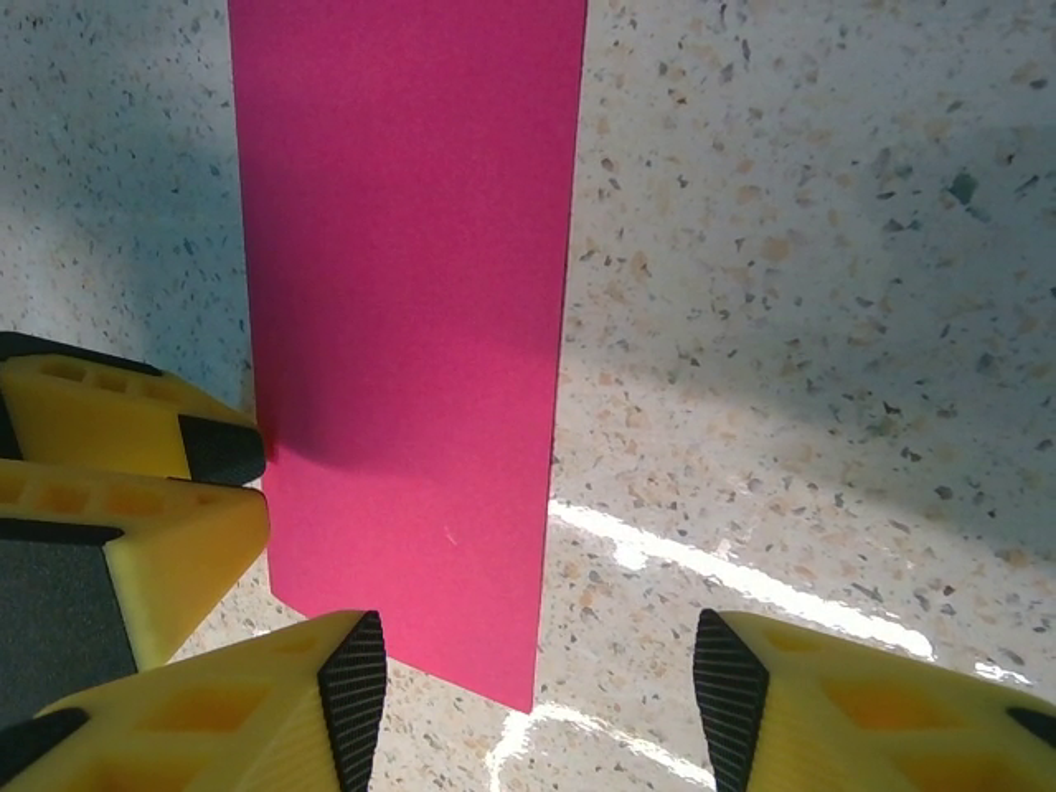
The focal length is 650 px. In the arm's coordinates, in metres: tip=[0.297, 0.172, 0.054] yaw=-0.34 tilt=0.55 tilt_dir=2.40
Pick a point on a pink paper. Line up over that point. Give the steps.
Pink paper: at (408, 124)
Where the gripper would land: (652, 520)
Offset right in the picture ≈ -0.057 m
Offset up in the picture ≈ 0.081 m
Picture right, in the arm's axes = (cos(yaw), sin(yaw)) = (cos(-0.34), sin(-0.34)) = (0.943, -0.333)
Picture up, in the arm's axes = (-sin(yaw), cos(yaw)) = (0.333, 0.943)
Move = offset right · picture right + offset up · picture up = -0.057 · (0.943, -0.333) + 0.081 · (0.333, 0.943) = (-0.027, 0.095) m
Goal = tip + move = (0.297, 0.172) + (-0.027, 0.095) = (0.270, 0.267) m
Distance to move = √((-0.027)² + 0.095²) = 0.099 m
Lined up before the move (within 0.02 m)? 0.099 ≥ 0.02, so no
